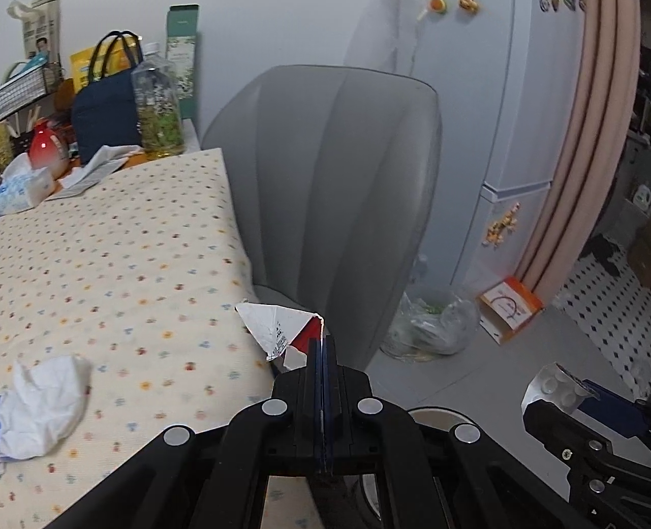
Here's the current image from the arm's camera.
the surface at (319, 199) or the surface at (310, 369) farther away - The surface at (319, 199)
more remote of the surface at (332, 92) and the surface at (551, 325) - The surface at (551, 325)
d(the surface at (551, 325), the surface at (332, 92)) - 134.8 centimeters
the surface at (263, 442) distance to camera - 6.6 centimeters
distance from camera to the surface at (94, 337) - 20.6 centimeters
